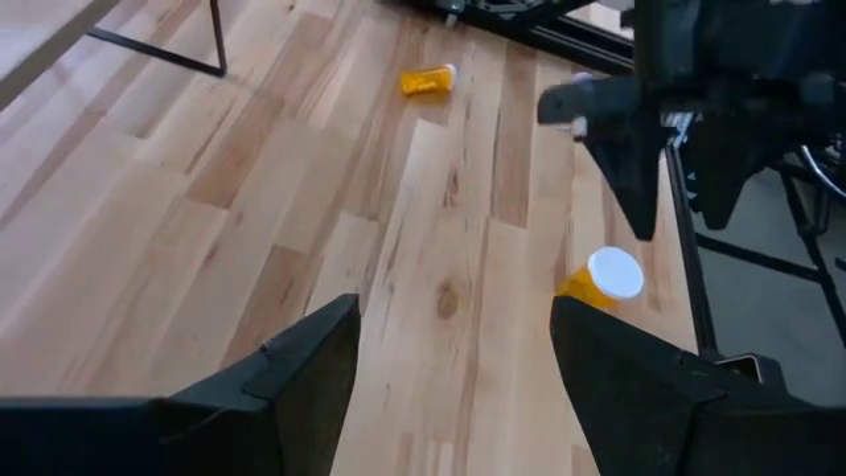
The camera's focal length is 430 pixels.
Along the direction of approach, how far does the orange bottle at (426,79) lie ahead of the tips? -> around 16.5 in
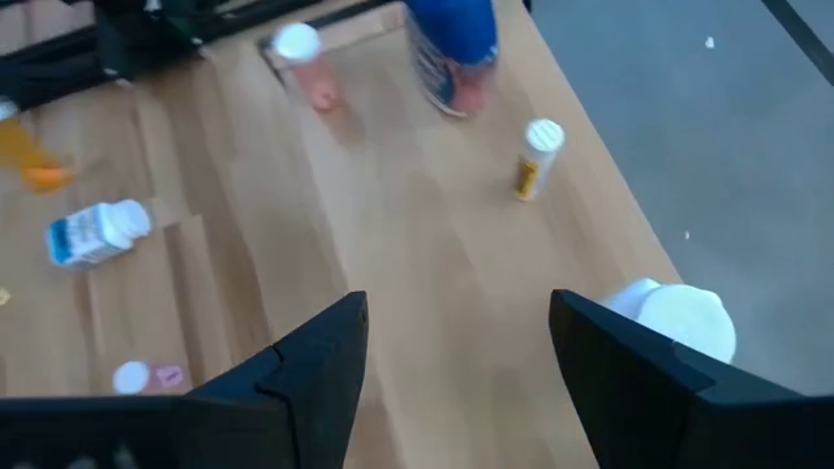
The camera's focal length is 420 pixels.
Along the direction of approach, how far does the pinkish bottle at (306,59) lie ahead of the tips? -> around 7.2 in
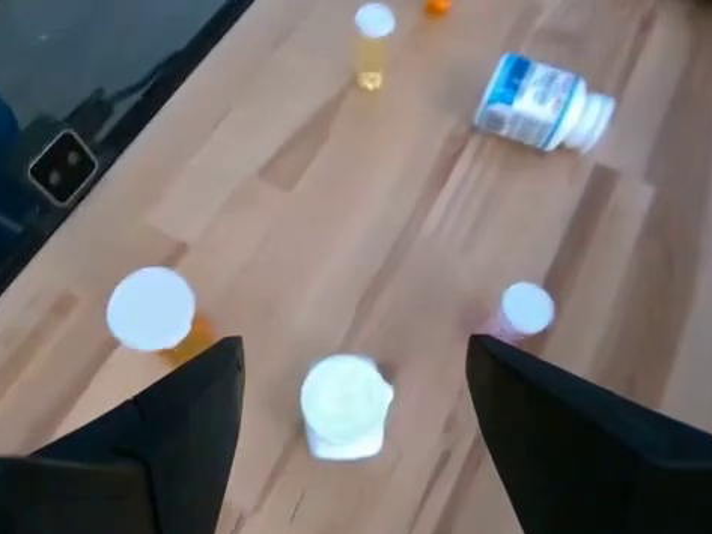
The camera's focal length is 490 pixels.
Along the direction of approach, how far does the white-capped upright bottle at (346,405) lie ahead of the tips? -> around 3.2 in
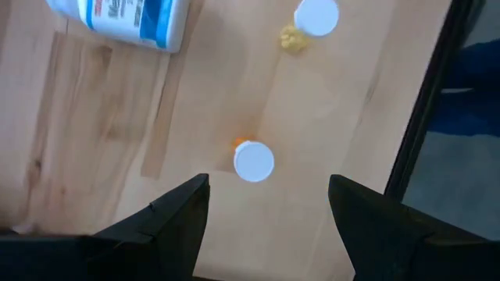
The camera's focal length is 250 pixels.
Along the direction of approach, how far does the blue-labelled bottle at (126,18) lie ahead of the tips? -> around 3.3 in
